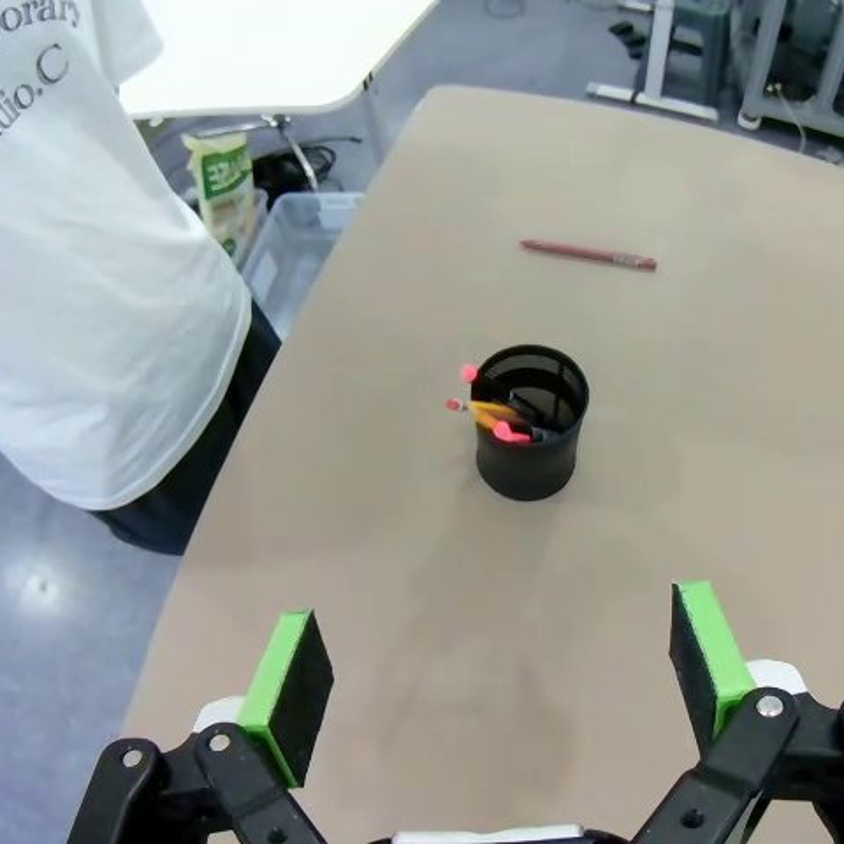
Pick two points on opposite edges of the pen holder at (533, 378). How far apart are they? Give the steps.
True size ≈ 12.2 cm
Opposite edges: (530, 345), (530, 500)
Size in the image = 500 − 345 = 155 px
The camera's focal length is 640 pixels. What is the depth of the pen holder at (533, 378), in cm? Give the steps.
Depth = focal length × true size ÷ size in the image = 640 × 12.2 ÷ 155 = 50.4 cm
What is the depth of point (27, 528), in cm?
148.8
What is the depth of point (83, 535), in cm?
148.0
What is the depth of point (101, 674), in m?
1.313
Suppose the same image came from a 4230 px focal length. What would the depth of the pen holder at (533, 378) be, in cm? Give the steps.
Depth = focal length × true size ÷ size in the image = 4230 × 12.2 ÷ 155 = 332.9 cm
